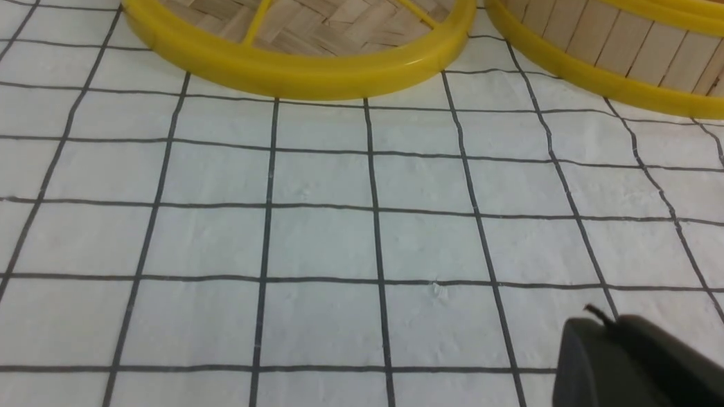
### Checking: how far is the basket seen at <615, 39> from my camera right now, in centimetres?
35.9

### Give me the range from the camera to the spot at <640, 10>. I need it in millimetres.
343

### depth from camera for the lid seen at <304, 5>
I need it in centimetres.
35.9

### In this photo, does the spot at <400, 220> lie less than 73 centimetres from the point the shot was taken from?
yes

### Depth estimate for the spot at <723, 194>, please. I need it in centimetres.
33.2

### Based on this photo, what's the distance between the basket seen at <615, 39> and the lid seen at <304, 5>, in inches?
7.0

